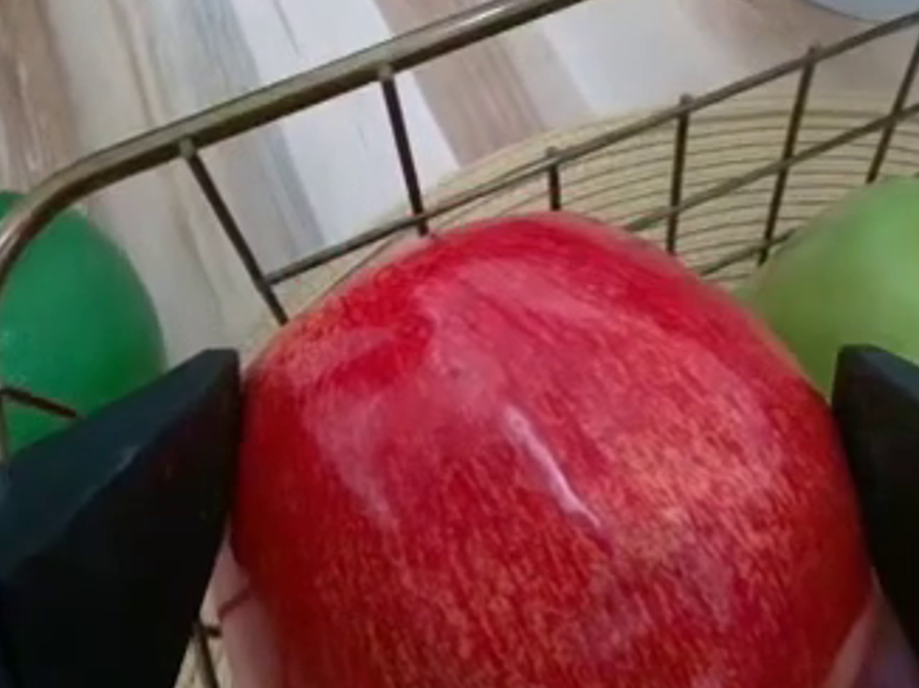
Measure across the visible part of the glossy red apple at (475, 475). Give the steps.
Real size ≈ 6.3 cm
Edges: (238, 475), (847, 475)
Size in the image = 847 - 238 = 609 px
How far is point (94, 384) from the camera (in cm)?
19.0
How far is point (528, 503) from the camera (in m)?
0.08
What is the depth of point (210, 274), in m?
0.26
